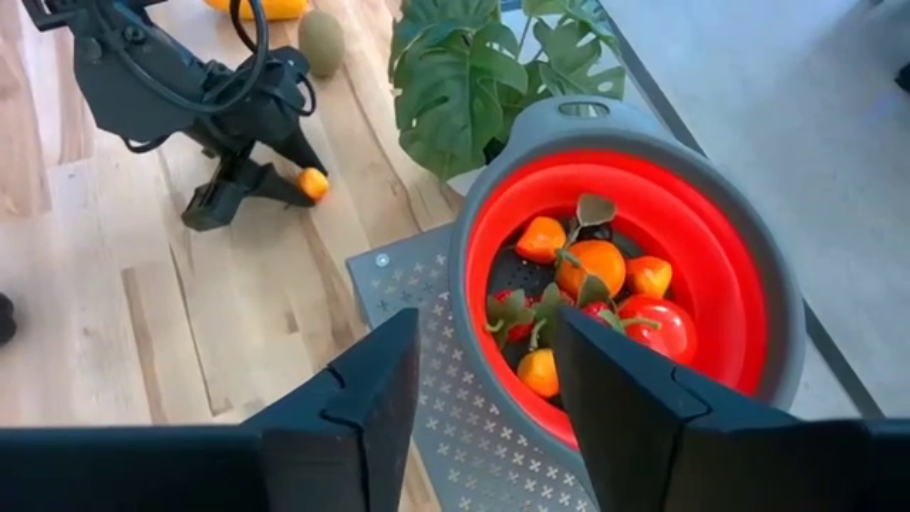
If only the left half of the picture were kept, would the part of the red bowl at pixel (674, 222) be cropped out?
Yes
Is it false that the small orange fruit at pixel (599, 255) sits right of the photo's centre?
No
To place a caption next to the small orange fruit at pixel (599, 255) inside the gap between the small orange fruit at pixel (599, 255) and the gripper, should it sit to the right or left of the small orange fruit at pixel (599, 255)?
Left
